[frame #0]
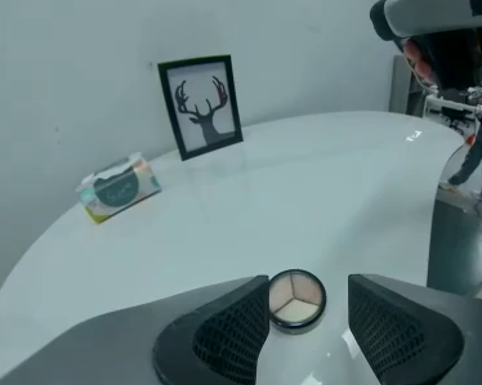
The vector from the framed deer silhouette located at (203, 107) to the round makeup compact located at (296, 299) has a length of 16 in.
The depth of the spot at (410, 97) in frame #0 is 40 in.
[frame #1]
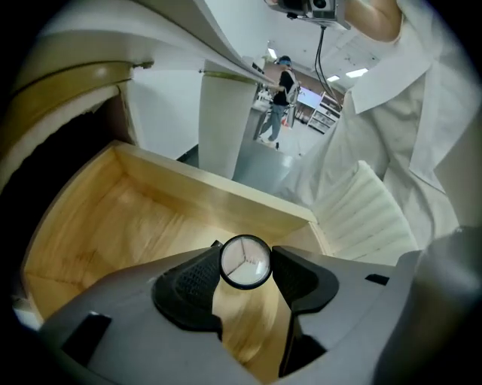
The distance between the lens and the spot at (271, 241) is 7 in.
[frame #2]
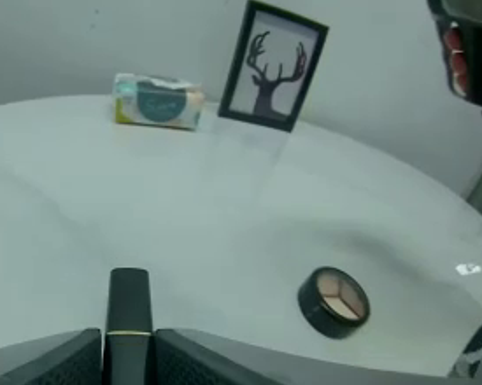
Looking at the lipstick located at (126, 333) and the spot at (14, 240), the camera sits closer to the lipstick located at (126, 333).
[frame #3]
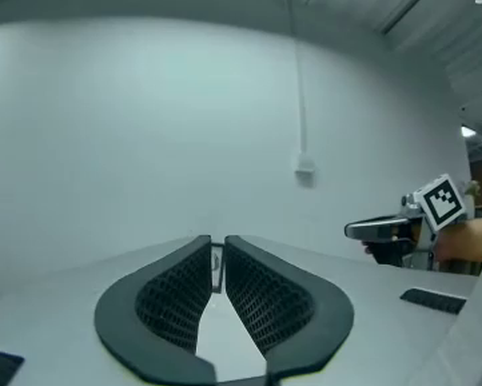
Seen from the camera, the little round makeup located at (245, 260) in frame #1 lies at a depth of 4 in.
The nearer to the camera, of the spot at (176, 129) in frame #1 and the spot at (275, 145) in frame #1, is the spot at (176, 129) in frame #1.
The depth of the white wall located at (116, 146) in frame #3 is 33 in.
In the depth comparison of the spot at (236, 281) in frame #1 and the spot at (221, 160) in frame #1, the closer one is the spot at (236, 281) in frame #1.
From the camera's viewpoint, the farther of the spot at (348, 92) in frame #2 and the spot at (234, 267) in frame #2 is the spot at (348, 92) in frame #2.
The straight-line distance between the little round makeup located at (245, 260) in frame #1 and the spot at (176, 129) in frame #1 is 34 in.
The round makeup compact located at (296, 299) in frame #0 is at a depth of 5 in.
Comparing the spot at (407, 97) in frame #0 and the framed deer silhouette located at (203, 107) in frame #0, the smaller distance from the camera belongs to the framed deer silhouette located at (203, 107) in frame #0.
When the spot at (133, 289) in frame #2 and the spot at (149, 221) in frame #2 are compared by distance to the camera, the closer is the spot at (133, 289) in frame #2.
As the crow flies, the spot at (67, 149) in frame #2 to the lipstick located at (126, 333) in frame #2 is 9 in.
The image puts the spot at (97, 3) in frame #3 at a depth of 30 in.
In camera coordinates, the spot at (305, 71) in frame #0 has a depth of 25 in.
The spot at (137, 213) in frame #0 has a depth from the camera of 12 in.
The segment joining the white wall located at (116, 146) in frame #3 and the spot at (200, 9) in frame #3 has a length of 40 in.
